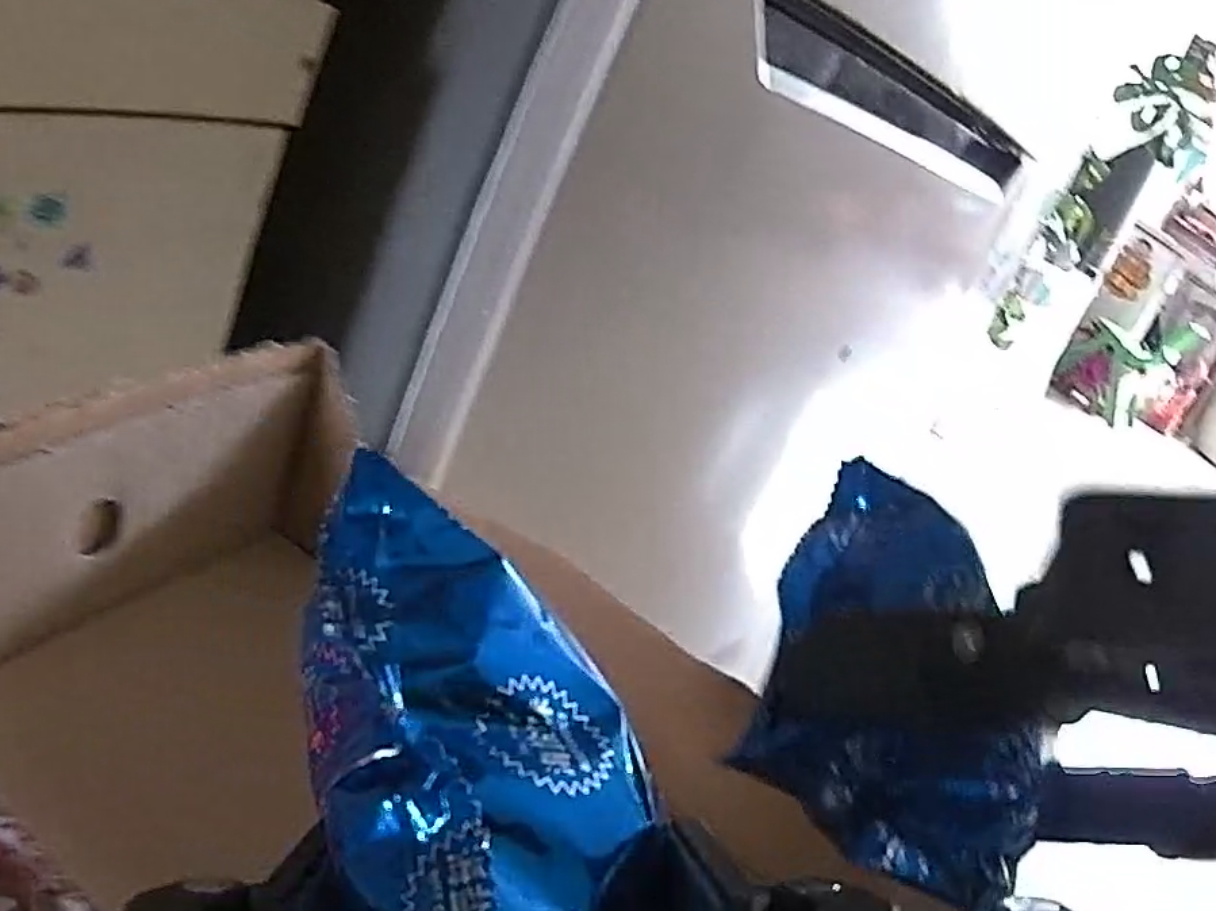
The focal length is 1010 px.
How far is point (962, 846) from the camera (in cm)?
16.6
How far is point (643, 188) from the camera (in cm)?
43.1
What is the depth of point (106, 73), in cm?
32.7
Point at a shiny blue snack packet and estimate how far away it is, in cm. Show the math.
Pixel: (478, 777)
Endpoints: (323, 813), (638, 749)
Size in pixels = √((638 − 323)² + (813 − 749)²) = 321 px
Real size ≈ 4.5 cm
Distance = focal length × real size ÷ size in pixels = 1010 × 4.5 ÷ 321 = 14.2 cm
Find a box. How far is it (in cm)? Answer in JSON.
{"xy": [88, 729], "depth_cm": 28.1}
